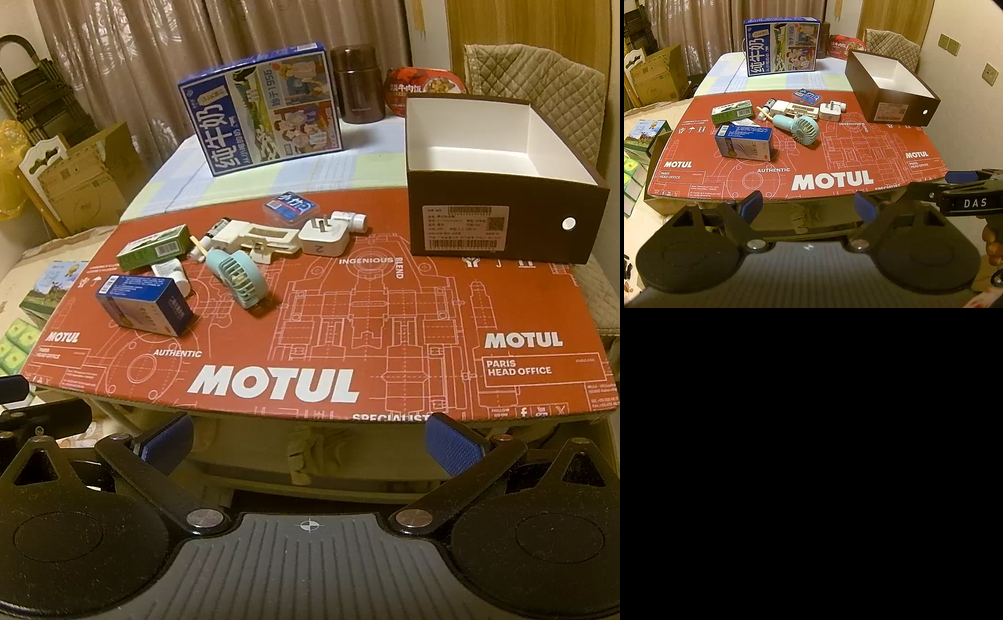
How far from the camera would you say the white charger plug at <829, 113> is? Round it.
47cm

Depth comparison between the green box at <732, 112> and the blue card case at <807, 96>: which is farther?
the blue card case

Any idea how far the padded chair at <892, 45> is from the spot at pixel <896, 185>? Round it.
89cm

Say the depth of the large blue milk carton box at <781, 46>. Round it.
57cm

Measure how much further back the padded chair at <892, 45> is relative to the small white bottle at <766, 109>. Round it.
36cm

